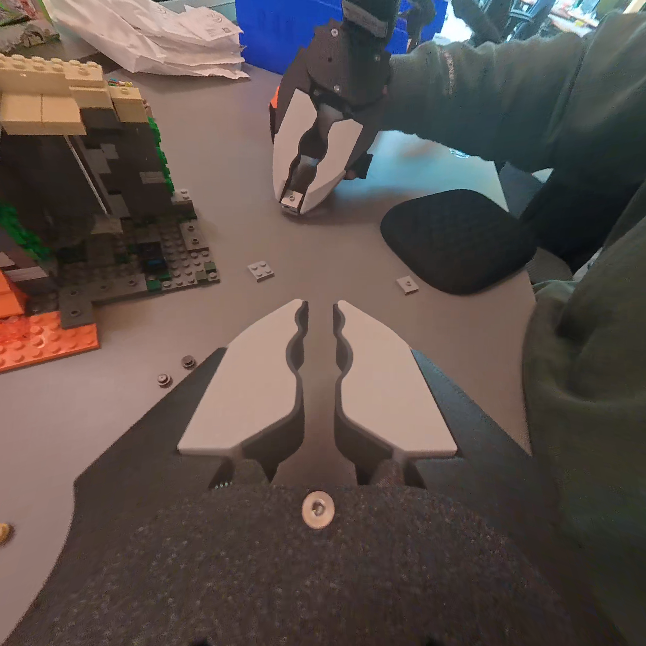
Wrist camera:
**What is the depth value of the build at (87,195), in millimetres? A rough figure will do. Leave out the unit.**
197

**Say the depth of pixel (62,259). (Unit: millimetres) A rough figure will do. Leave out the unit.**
187

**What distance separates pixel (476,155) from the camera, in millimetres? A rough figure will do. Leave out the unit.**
341

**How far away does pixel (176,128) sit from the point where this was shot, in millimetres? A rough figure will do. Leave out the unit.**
319

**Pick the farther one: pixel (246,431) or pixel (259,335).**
pixel (259,335)

